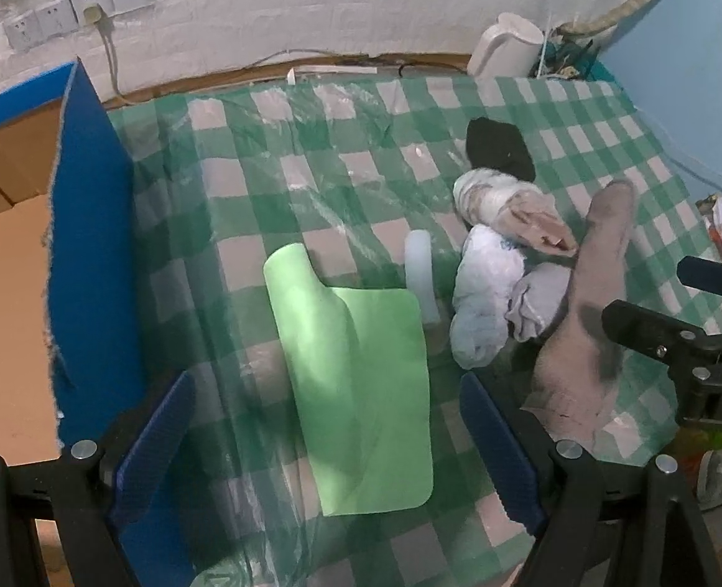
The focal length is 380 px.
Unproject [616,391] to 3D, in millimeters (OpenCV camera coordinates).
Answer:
(148, 58, 179)

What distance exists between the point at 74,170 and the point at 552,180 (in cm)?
39.5

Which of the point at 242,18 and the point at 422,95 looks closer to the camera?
the point at 422,95

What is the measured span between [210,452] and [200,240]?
5.22 inches

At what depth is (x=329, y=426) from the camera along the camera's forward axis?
19.0cm

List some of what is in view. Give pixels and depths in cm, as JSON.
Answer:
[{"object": "light green cloth", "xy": [354, 376], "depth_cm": 21.6}, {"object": "white kettle", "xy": [506, 46], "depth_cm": 66.9}, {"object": "grey fleece garment", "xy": [584, 320], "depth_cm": 18.3}]

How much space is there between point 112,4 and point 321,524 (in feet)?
2.876

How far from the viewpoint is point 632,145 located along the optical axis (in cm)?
38.2

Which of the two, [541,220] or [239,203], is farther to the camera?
[239,203]

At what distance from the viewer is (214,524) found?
0.587 ft

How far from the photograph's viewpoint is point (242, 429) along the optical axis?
0.199m

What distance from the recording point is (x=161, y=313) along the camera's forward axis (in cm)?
21.8

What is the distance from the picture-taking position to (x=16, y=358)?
190 millimetres

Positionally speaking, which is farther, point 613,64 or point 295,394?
point 613,64

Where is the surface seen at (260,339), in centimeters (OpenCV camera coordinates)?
(-5.8, 2.7, 21.5)

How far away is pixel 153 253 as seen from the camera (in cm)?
22.9

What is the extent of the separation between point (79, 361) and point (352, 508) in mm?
162

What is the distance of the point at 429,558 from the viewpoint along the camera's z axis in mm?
189
